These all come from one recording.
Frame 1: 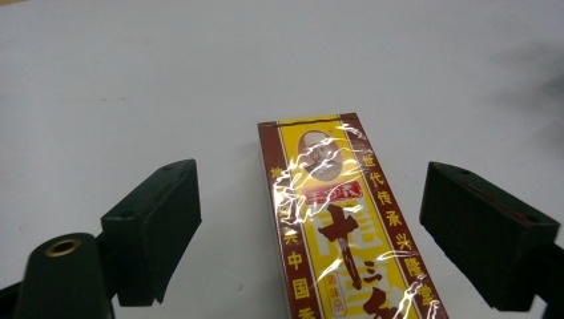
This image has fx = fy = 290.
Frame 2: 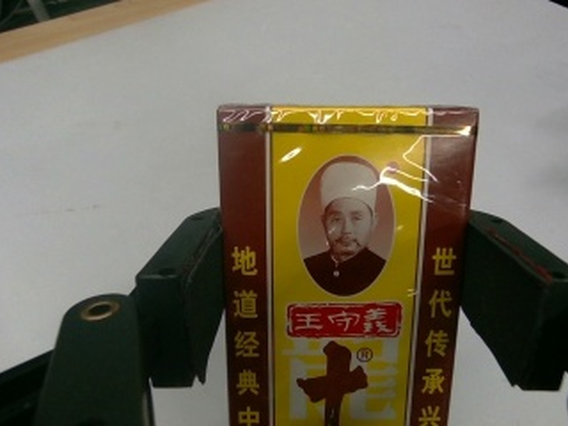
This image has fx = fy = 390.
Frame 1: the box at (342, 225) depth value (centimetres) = 13
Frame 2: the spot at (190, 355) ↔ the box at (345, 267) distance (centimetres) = 4
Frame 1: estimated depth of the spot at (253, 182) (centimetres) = 17
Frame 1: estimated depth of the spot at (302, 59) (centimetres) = 24
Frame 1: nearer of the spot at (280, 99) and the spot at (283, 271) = spot at (283, 271)
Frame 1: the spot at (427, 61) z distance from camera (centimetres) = 24
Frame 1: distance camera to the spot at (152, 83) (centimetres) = 21
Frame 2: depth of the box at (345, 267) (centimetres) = 8
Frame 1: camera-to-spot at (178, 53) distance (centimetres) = 24
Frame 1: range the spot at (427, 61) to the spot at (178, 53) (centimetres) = 21
